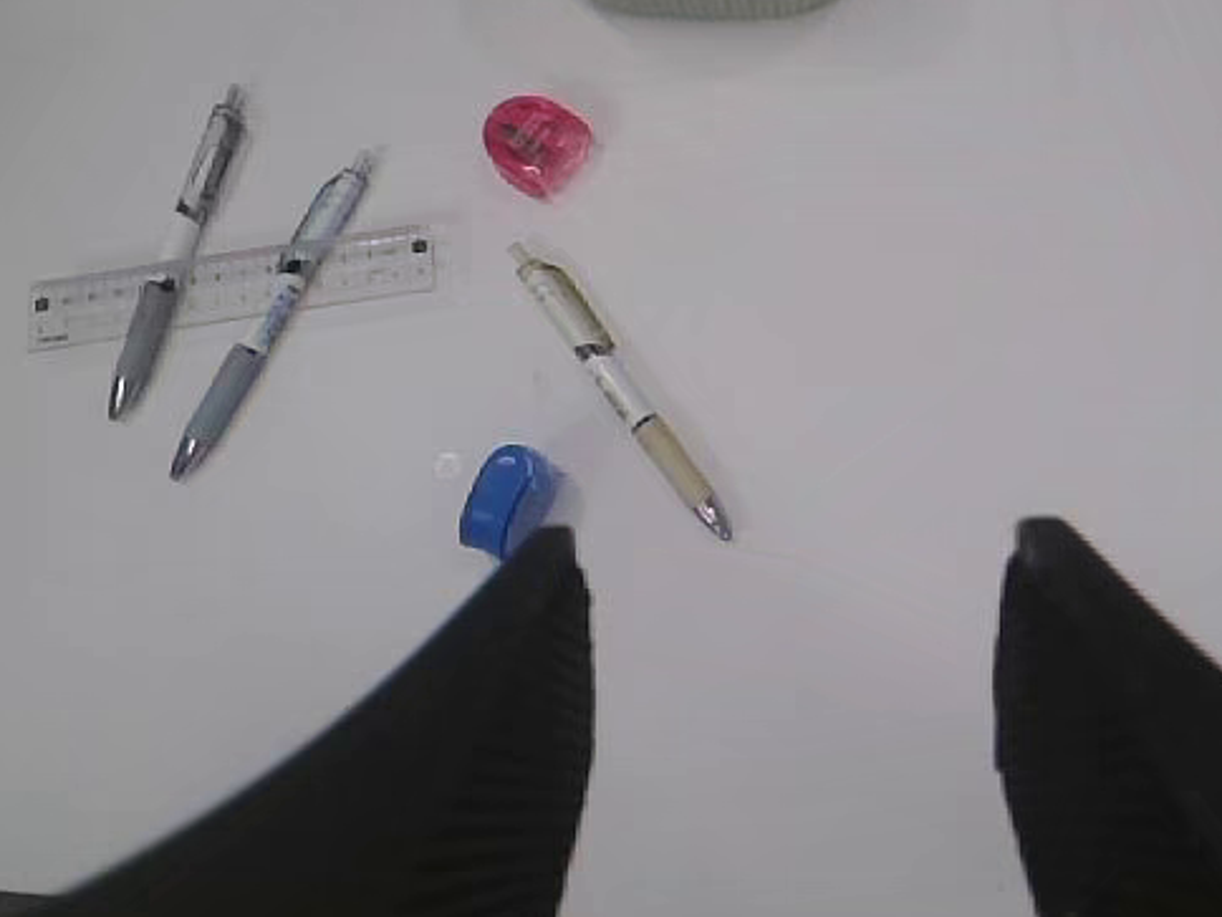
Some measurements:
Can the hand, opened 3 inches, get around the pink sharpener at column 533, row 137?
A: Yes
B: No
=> A
